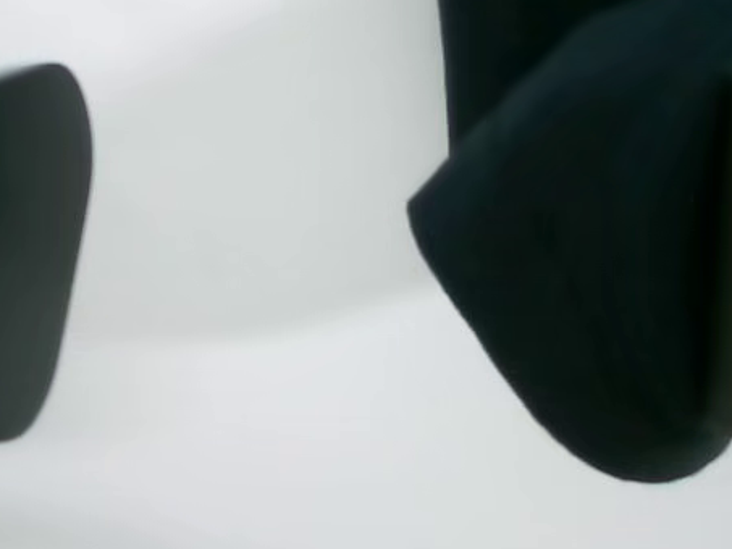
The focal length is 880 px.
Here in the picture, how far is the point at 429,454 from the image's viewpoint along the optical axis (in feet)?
0.794

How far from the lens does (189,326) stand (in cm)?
24.8

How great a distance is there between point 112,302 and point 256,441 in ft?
0.185

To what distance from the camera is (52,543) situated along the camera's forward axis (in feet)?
0.968

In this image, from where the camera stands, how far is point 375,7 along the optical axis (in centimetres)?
19.9

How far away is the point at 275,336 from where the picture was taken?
0.791 ft

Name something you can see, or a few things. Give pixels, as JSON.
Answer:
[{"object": "rolled T-shirt", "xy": [611, 275]}]

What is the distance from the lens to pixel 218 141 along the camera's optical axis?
223 millimetres

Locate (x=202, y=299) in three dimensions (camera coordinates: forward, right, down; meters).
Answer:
(0.243, -0.044, 0.006)

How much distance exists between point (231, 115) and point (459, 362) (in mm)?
85

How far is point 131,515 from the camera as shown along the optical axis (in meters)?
0.281

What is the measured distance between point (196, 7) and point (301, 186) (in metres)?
0.051

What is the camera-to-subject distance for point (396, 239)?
22.0cm

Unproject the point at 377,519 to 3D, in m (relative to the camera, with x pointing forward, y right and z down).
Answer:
(0.255, 0.004, 0.067)
